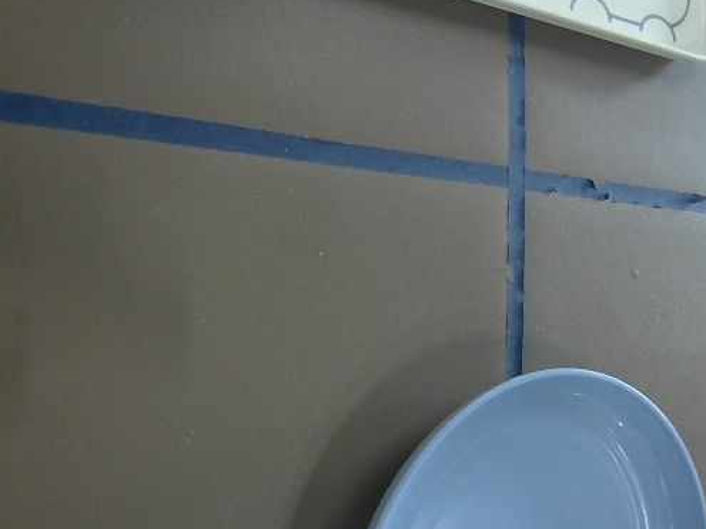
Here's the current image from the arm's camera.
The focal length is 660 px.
- From this vantage point, how far off is the point at 348,73 in m? Answer in JSON.
- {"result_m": 0.266}
- Compute the depth of the point at 529,208 in camera coordinates. I need it in m. Answer in JSON.
- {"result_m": 0.308}
- What's the camera depth reading for the point at 305,424 in m? Answer in JSON.
- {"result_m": 0.253}
- distance camera the point at 629,2
I need it in m. Answer in JSON.
- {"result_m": 0.341}
- Q: distance between the point at 459,357 and the point at 529,208 in m? Answer in JSON.
- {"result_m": 0.078}
- What is the true 3D distance from the point at 378,257 to the point at 629,2 in m? Answer in JSON.
- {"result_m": 0.204}
- What's the straight distance from the point at 305,424 over to the point at 224,140 in m? Answer in JSON.
- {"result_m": 0.110}
- Let me know the depth of the point at 459,357. I need it in m. Answer in JSON.
- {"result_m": 0.287}
